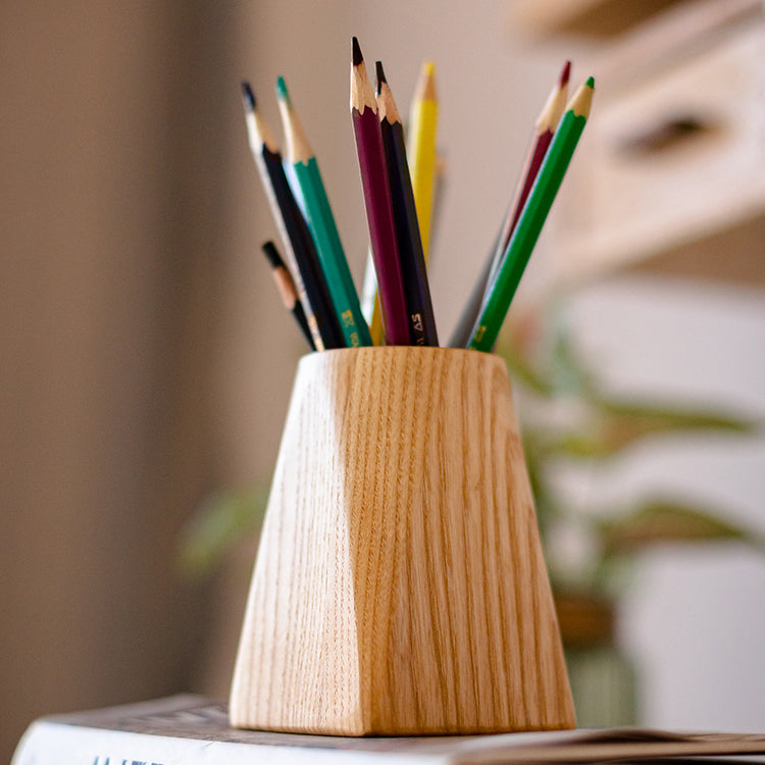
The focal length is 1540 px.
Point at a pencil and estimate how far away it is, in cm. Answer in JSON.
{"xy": [378, 200], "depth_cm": 40.6}
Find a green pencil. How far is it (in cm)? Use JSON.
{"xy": [531, 218], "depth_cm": 42.0}
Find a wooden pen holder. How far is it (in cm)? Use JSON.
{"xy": [399, 558], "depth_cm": 39.1}
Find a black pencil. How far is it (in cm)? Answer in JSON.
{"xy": [405, 220], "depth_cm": 41.2}
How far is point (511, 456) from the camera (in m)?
0.415
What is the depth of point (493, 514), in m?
0.404
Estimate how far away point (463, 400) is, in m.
0.408
